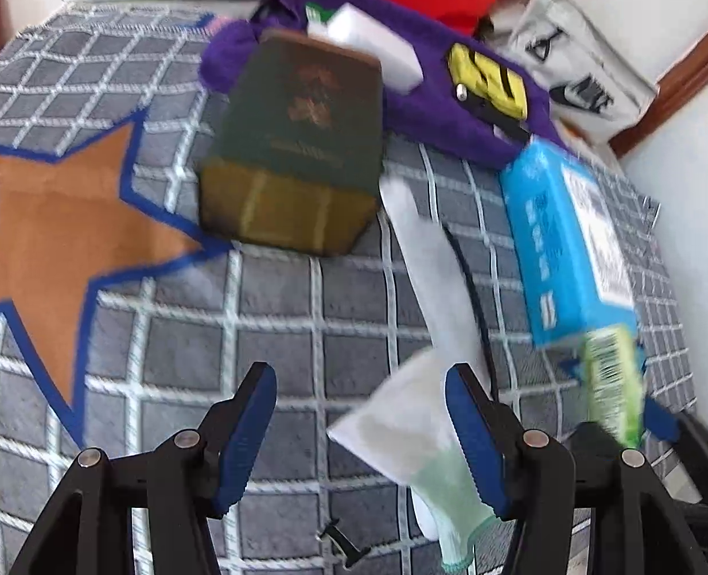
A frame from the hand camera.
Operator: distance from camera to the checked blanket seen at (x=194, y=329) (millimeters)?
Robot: 151
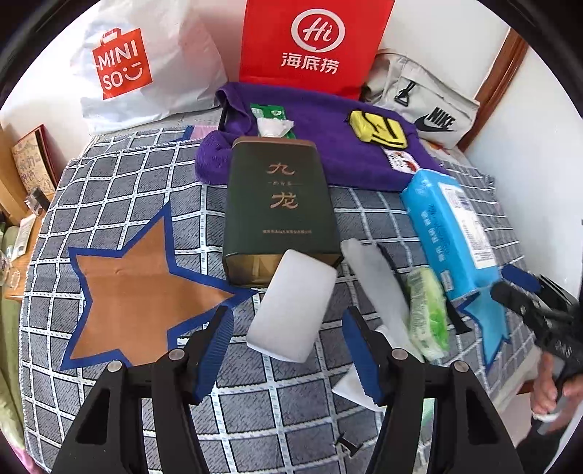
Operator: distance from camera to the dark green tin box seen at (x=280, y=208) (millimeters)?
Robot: 148
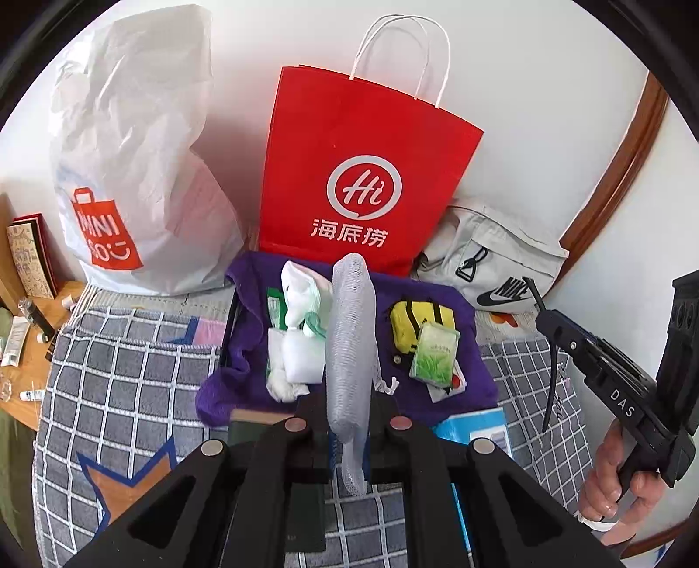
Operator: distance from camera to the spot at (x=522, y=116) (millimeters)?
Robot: 299
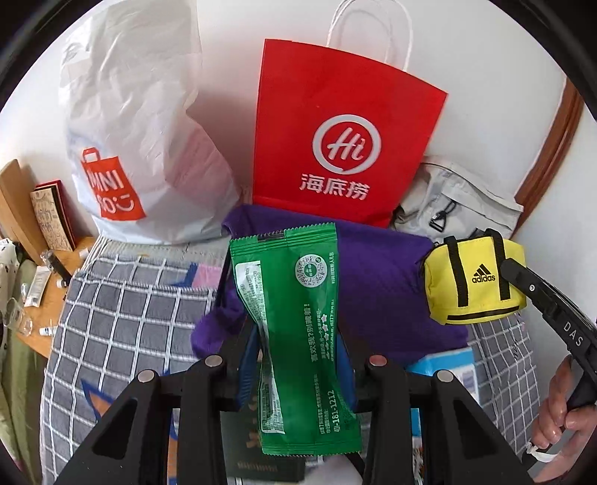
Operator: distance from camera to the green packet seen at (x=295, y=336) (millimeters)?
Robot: 101
